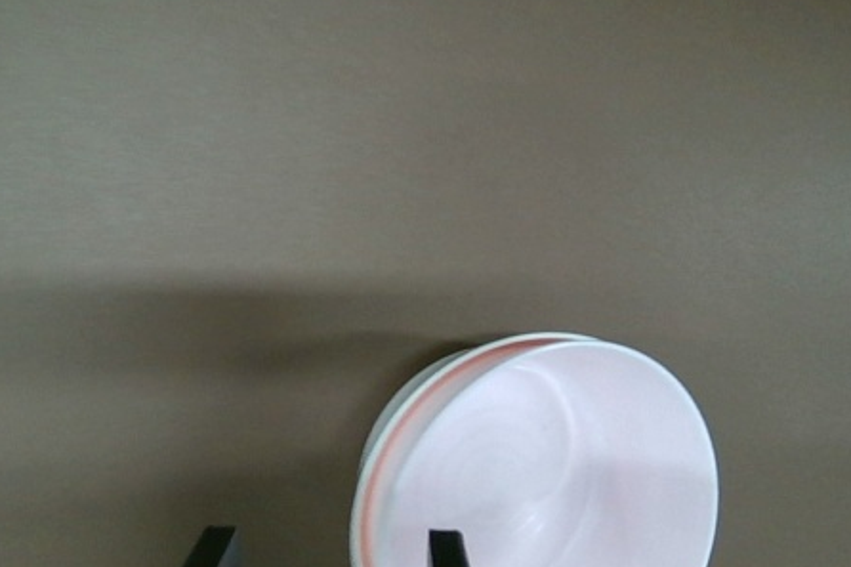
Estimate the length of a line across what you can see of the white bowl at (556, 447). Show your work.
Physical size ≈ 12.4 cm
Opposite edges: (352, 543), (713, 462)
Apparent size = √((713 - 352)² + (543 - 462)²) = 370 px
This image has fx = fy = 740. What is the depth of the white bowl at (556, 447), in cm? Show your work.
Distance = focal length × physical size / apparent size = 740 × 12.4 / 370 = 24.8 cm
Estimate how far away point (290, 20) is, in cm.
24.5
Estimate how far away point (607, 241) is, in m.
0.279
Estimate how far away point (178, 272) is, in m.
0.243
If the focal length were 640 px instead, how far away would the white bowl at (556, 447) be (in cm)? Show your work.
Distance = focal length × physical size / apparent size = 640 × 12.4 / 370 = 21.4 cm
